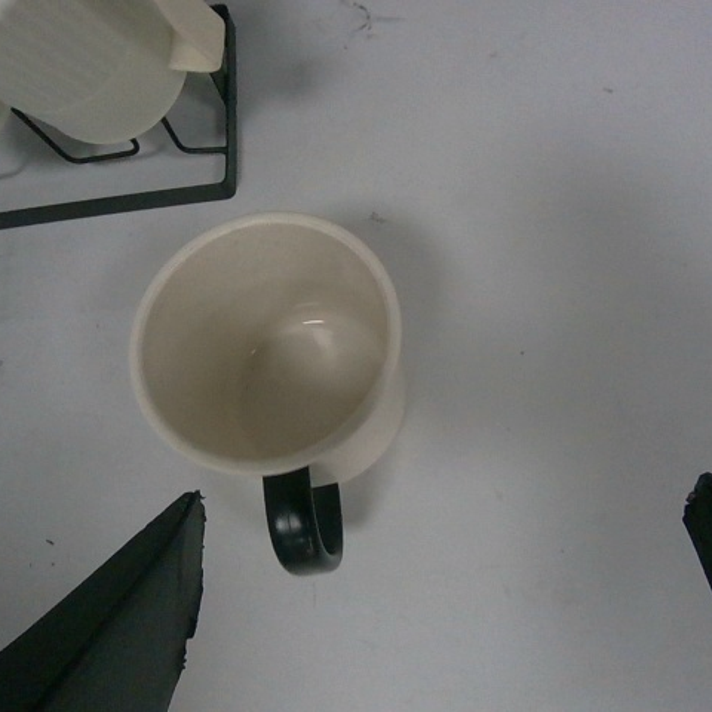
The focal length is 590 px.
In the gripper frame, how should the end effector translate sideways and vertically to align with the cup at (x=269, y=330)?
Left: 60 millimetres, down: 62 millimetres.
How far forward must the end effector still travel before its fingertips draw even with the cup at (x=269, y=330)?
185 millimetres.
